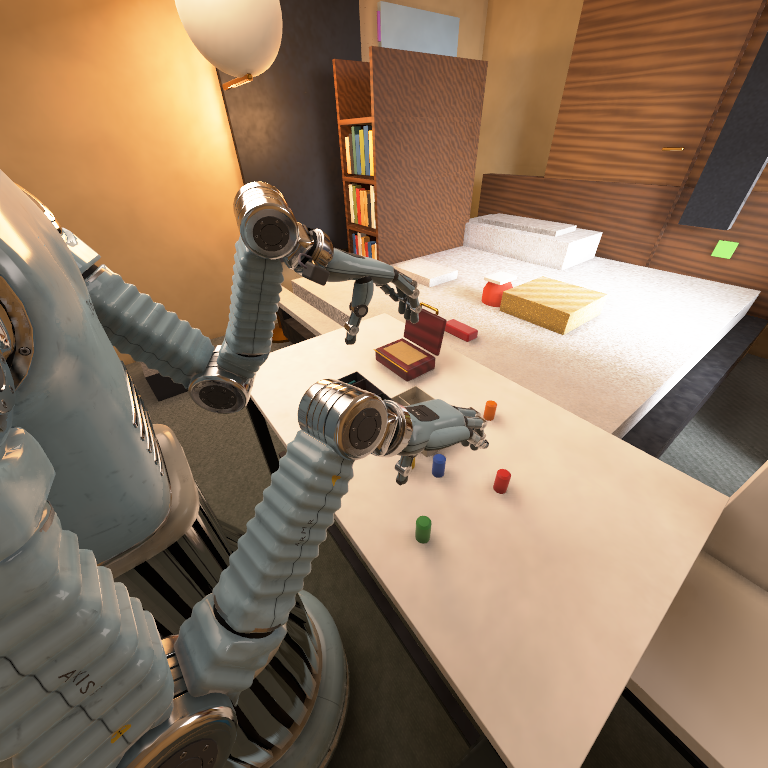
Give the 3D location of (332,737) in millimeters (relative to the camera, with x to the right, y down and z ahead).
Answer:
(-131, 902, 841)

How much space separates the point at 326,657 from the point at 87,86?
2.970m

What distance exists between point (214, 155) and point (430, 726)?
3.198 m

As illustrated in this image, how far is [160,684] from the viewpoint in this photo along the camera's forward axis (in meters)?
0.224

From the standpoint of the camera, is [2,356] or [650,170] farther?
[650,170]

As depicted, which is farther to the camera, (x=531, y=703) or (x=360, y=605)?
(x=360, y=605)

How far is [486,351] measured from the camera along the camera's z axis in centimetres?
160.5

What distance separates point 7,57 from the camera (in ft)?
5.372

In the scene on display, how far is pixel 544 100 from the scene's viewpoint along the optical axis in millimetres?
2899

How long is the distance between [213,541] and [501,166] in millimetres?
4122

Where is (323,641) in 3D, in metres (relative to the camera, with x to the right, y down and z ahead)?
(-0.169, 0.721, 0.923)

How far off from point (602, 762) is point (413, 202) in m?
3.007

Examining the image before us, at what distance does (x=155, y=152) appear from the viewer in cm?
211.3

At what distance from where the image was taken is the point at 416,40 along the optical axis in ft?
8.884

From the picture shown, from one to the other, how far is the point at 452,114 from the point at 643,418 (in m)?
2.453

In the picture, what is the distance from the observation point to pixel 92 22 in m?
1.740

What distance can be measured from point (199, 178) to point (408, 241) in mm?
1579

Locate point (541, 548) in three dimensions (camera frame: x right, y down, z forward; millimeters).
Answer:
(305, 319, 638)

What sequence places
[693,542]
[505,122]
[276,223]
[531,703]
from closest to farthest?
[276,223] < [531,703] < [693,542] < [505,122]

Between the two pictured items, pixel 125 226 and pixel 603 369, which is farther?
pixel 125 226

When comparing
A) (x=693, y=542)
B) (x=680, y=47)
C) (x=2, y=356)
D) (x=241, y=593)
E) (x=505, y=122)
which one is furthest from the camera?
(x=505, y=122)

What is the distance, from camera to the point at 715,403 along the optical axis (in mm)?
2036

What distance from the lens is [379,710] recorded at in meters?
0.981
